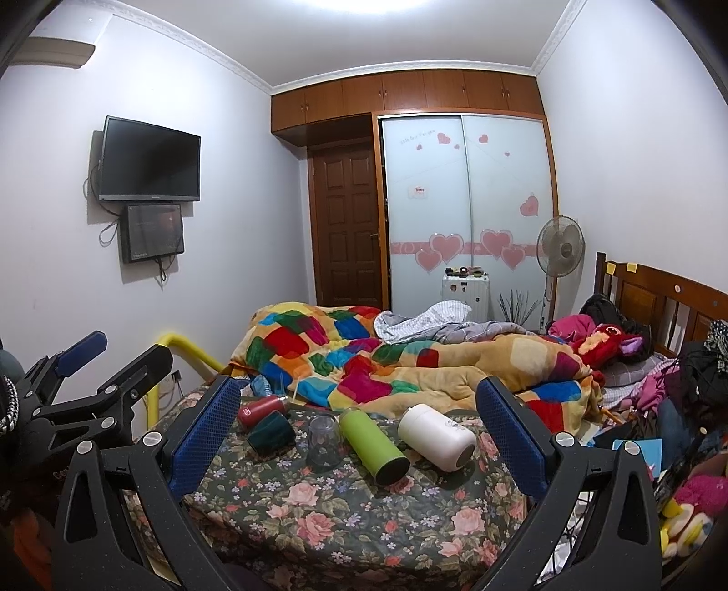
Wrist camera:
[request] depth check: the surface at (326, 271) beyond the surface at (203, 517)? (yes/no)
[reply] yes
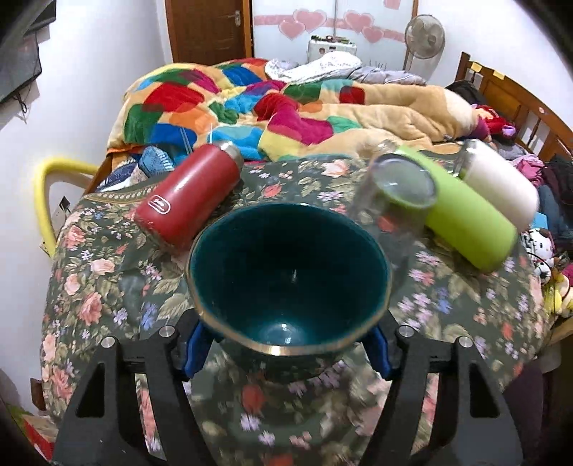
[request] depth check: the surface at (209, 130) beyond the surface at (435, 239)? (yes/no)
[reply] yes
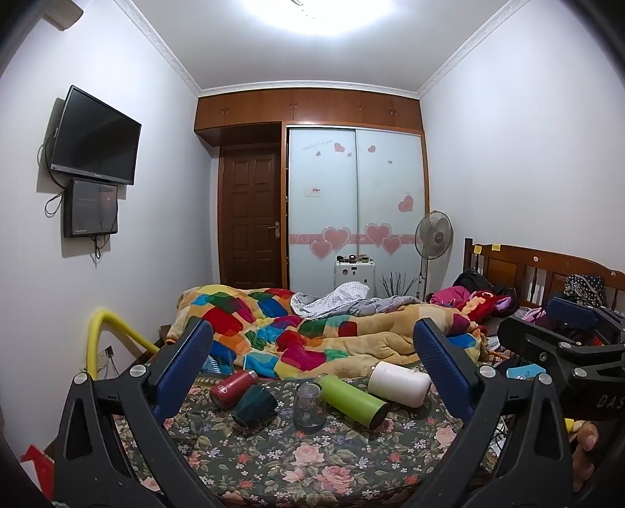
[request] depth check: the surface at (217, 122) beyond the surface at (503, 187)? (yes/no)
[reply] yes
